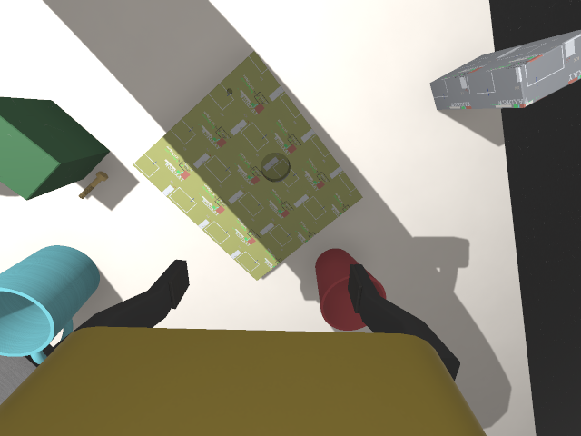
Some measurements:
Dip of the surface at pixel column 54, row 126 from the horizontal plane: 90°
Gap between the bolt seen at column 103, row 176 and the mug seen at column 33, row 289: 0.07 meters
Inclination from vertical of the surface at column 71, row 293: 1°
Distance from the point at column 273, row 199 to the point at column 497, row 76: 0.24 meters
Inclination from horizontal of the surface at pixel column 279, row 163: 0°
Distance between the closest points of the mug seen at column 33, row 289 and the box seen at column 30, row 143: 0.09 meters
